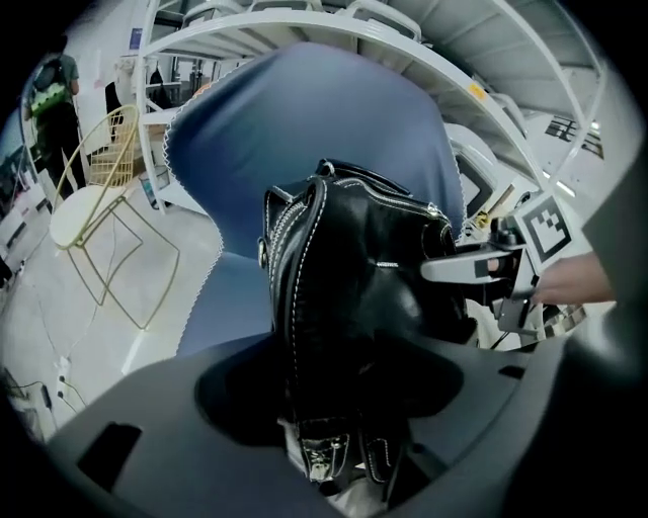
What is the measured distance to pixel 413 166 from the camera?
0.201 metres

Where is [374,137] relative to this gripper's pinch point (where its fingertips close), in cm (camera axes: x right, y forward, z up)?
(6.2, 7.2, 23.0)

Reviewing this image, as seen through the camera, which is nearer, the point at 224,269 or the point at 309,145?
the point at 309,145

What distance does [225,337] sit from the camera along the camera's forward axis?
226mm

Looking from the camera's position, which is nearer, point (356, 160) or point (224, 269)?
point (356, 160)

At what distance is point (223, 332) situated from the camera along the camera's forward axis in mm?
229

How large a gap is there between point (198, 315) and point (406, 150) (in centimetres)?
45.3

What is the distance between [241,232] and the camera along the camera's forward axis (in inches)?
10.32

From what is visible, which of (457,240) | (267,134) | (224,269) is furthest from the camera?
(224,269)

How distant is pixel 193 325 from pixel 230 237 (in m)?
0.182

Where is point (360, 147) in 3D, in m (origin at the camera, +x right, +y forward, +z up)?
(0.050, 0.190, 0.161)

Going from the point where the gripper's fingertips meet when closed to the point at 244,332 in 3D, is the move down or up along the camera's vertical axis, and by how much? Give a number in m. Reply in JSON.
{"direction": "down", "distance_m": 0.081}

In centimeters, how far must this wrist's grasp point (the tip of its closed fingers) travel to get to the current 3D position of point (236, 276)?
26.5

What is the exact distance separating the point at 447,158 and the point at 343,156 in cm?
17.5

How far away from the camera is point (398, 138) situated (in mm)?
182

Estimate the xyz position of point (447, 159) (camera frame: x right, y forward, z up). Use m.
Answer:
(0.199, 0.186, 0.164)

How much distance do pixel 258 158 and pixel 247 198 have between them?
0.064 meters

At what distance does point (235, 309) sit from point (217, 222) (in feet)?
0.545

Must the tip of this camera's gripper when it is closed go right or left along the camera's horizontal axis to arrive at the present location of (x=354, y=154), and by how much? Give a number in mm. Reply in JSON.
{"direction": "right", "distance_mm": 34}

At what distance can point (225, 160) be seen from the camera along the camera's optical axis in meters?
0.163

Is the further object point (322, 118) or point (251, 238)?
point (251, 238)

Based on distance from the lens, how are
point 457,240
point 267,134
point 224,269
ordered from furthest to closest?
1. point 224,269
2. point 457,240
3. point 267,134

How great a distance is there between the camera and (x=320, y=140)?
0.179 m

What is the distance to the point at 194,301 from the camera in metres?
0.235

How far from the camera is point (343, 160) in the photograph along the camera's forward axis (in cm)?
19.8

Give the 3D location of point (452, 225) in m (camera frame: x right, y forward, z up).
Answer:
(0.213, 0.213, 0.057)

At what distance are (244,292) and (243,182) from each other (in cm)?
20.4
